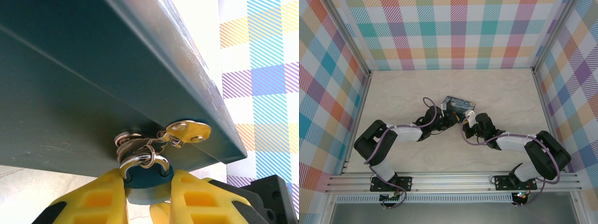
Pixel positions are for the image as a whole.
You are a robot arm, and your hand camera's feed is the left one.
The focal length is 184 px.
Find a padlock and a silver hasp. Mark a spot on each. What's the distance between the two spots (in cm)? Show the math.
Padlock: pixel (149, 181), depth ≈ 8.1 cm
Silver hasp: pixel (187, 131), depth ≈ 6.3 cm
Gap across the image ≈ 2.7 cm
Depth gap = 8.1 − 6.3 = 1.8 cm
Total distance = √(gap across the image² + depth gap²) = √(2.7² + 1.8²) = 3.2 cm
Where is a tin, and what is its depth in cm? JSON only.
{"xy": [93, 70], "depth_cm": 3.8}
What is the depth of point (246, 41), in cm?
60.0
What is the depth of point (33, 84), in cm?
4.6
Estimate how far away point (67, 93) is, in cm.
5.1
